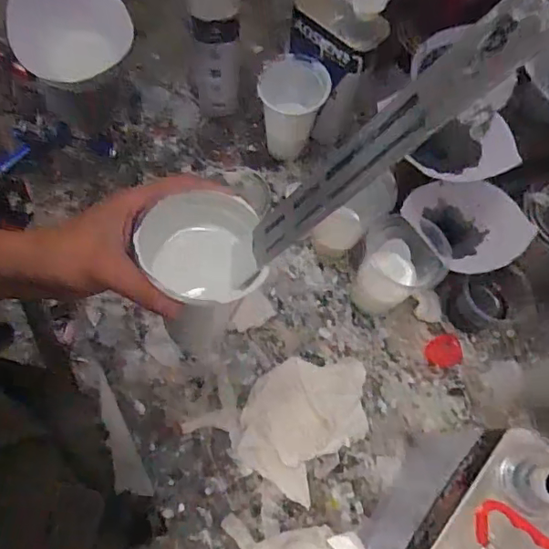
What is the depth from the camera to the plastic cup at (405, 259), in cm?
61.5
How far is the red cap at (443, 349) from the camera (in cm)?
63.2
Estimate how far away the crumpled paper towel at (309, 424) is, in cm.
59.7
